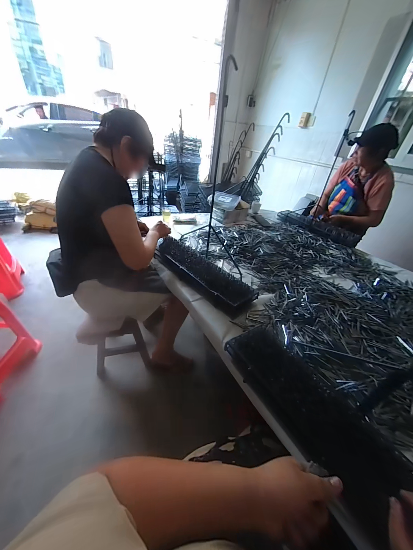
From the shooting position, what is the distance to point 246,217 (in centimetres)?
162.7

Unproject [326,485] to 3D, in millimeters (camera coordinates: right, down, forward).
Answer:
(165, 288, 281)

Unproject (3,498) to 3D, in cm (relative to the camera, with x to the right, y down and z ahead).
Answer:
(-65.6, 72.2, 66.3)

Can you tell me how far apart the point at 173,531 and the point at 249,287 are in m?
0.630

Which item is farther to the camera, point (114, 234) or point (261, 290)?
point (261, 290)

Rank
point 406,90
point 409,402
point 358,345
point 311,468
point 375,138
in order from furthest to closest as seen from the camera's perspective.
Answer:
point 406,90, point 375,138, point 358,345, point 409,402, point 311,468

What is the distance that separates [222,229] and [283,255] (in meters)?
0.422

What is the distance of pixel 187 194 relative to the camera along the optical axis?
1.780 metres

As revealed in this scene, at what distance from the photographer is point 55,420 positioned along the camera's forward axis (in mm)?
844

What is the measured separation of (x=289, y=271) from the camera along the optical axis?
1.013m

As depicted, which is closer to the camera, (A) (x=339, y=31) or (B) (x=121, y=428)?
(B) (x=121, y=428)

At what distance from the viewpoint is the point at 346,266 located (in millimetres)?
1168

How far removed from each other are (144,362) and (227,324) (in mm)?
589

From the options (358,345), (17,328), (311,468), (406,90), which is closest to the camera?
(311,468)

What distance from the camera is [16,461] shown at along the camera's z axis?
2.391ft

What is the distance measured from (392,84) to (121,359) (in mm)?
2638

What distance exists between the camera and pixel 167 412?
2.953 feet

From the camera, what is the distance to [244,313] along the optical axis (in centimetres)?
76.1

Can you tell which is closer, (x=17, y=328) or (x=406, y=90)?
(x=17, y=328)

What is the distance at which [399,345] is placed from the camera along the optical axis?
2.386ft

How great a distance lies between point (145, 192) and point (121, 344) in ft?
4.345

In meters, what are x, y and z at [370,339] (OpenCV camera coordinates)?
(0.597, 0.236, 0.747)

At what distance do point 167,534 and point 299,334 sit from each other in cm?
58.1
